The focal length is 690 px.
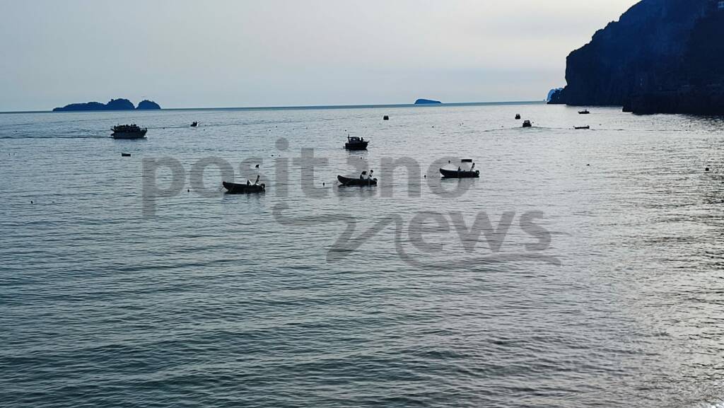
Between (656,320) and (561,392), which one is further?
(656,320)

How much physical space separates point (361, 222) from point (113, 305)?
32184 millimetres

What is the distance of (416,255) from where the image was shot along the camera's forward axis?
181 feet

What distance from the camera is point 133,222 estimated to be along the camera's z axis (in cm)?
7031

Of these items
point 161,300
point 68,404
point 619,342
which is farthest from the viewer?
point 161,300

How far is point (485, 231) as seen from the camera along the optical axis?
209 ft

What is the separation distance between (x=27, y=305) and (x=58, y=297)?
77.3 inches

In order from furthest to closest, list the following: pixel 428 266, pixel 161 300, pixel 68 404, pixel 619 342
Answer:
1. pixel 428 266
2. pixel 161 300
3. pixel 619 342
4. pixel 68 404

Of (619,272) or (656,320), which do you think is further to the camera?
(619,272)

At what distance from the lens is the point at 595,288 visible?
147ft

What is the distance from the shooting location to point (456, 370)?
32.9m

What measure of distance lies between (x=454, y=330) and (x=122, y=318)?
19135 mm

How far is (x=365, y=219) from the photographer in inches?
2837

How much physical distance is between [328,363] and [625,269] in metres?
25.9

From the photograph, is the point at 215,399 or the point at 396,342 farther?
the point at 396,342

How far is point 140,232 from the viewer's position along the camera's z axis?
64688 mm

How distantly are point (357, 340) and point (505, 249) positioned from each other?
23783 millimetres

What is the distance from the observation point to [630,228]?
63531mm

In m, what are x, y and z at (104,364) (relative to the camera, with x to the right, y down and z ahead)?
(-12.61, 7.88, 33.84)

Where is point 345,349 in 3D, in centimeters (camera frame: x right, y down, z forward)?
(-85, 746, 3534)

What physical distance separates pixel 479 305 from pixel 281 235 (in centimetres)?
2668

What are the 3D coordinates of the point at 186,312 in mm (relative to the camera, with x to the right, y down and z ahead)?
(-10436, 6467, 40969)

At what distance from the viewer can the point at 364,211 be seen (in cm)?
7744
